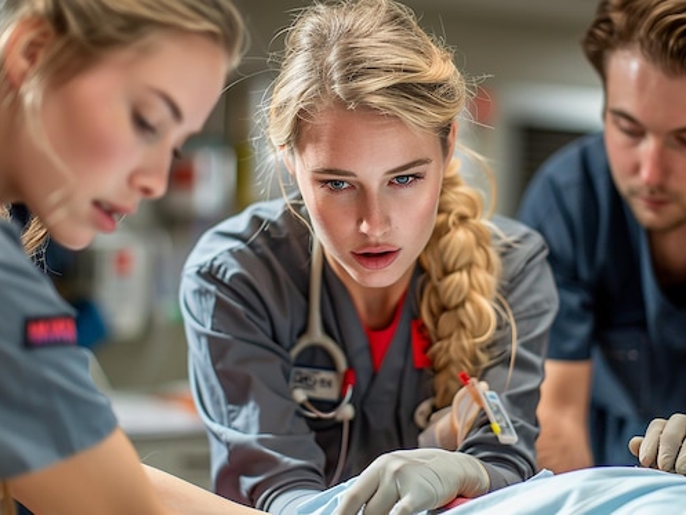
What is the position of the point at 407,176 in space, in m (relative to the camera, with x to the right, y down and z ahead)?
(0.08, -0.10, 1.23)

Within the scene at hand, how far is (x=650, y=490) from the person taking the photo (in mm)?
979

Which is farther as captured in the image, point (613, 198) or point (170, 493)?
point (613, 198)

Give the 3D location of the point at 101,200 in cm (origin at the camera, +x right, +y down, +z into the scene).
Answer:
(-22, -5, 92)

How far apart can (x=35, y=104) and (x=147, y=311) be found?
8.90ft

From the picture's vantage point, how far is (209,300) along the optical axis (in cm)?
133

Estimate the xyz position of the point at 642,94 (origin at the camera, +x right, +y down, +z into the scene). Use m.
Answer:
(0.45, -0.25, 1.52)

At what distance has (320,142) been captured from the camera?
1.22 metres

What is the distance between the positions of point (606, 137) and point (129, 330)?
2217mm

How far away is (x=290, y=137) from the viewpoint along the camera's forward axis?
126 centimetres

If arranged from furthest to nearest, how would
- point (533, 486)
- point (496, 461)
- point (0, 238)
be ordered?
point (496, 461) → point (533, 486) → point (0, 238)

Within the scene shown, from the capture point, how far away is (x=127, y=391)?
3.55 m

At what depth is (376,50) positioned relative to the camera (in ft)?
3.95

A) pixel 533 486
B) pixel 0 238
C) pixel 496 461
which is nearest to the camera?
pixel 0 238

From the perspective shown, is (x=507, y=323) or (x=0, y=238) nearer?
(x=0, y=238)

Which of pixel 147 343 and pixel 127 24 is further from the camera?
pixel 147 343

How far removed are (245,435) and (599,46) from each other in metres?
0.85

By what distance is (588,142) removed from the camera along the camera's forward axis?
6.21 feet

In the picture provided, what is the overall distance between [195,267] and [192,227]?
219cm

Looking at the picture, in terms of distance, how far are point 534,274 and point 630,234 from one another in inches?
14.5

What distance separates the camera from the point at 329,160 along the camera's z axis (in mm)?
1212

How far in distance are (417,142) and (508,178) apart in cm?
322

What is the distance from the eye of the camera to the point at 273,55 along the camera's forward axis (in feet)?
4.21
